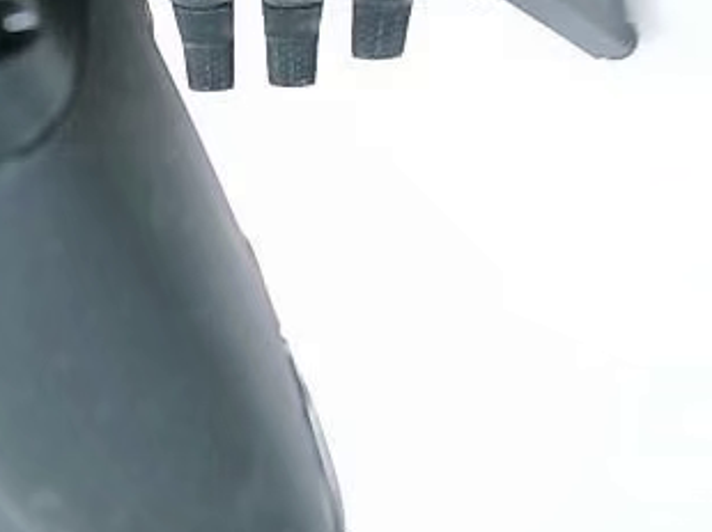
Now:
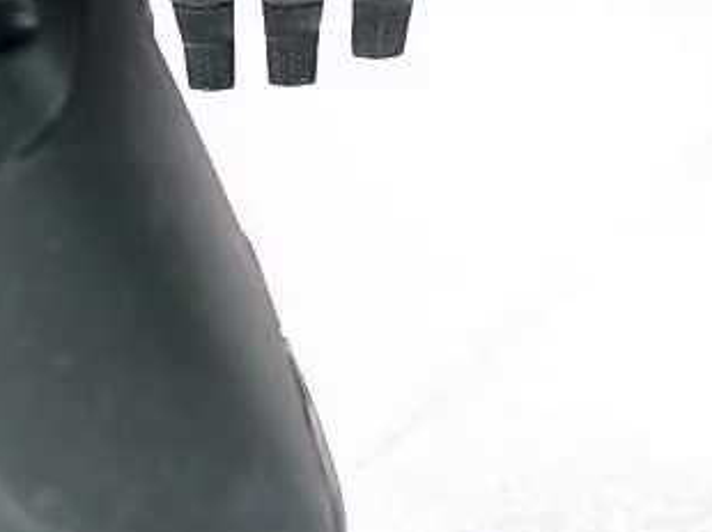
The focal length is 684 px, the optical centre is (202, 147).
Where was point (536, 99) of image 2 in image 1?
[575, 196]
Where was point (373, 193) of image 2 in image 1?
[445, 319]
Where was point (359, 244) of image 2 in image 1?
[446, 373]
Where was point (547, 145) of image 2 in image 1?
[601, 237]
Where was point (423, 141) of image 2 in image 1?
[480, 257]
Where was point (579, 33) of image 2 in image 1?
[595, 127]
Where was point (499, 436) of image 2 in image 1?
out of view
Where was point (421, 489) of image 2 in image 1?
out of view
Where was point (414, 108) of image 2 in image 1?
[462, 228]
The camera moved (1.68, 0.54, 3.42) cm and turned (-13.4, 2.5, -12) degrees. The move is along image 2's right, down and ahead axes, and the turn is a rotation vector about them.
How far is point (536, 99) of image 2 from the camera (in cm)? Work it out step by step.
Match in image 1: (575, 196)
Lens distortion: small
With the camera's turn undone = (575, 196) rotated by (13.4, -2.5, 12) degrees = (535, 109)
Parallax in y = 109 - 99 = 10 px
Pixels from centre = 109 - 147 = -38 px
Depth = (focal length * move down - pixels from centre * move ahead) / parallax = (684 * 0.54 - (-38) * 3.42) / 10 = (369.36 - (-129.96)) / 10 = 499.32 / 10 = 49.9 cm
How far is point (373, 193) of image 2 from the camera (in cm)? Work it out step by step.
Match in image 1: (445, 319)
Lens distortion: small
With the camera's turn undone = (445, 319) rotated by (13.4, -2.5, 12) degrees = (381, 196)
Parallax in x = 381 - 373 = 8 px, too small to triangulate
Depth ≈ 56.7 cm
